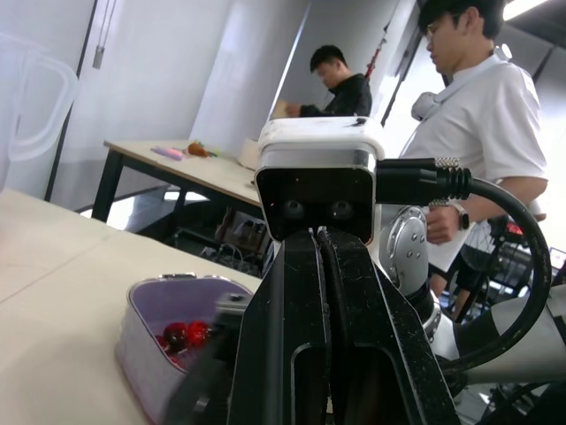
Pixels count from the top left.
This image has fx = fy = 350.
distance camera to the purple colander at pixel column 178, row 281:
41 centimeters.
camera-to-point at column 59, row 275 distance:
44 centimeters.
deeper object, the point at column 144, row 353 vs the point at column 264, row 293:
The point at column 144, row 353.
